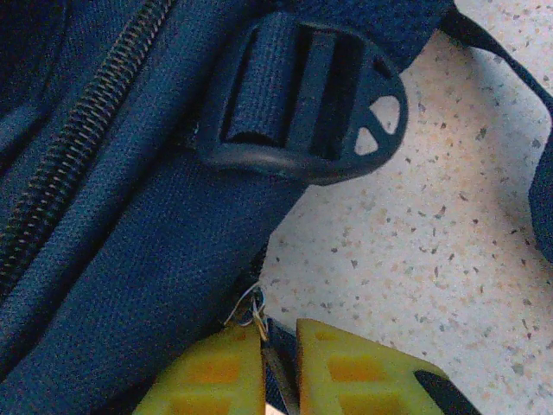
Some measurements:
- camera-to-surface at (494, 225) minus camera-to-surface at (66, 328)?
- 6.9 cm
- Distance of the surface at (222, 194) relative to the surface at (494, 225)?
- 10.7 cm
- How far would I have to move to get from the surface at (205, 32) to the surface at (345, 242) in a straight line?
- 8.4 cm
- Given the surface at (222, 194) and the surface at (345, 242), return the one farther from the camera.
- the surface at (345, 242)
- How far away does the surface at (260, 123) sit from the point where this was shot?
- 5.8 cm
- Camera distance of the surface at (205, 32)?
- 6.4 cm
- For this image, determine the depth of the surface at (366, 47).
- 6.4 cm
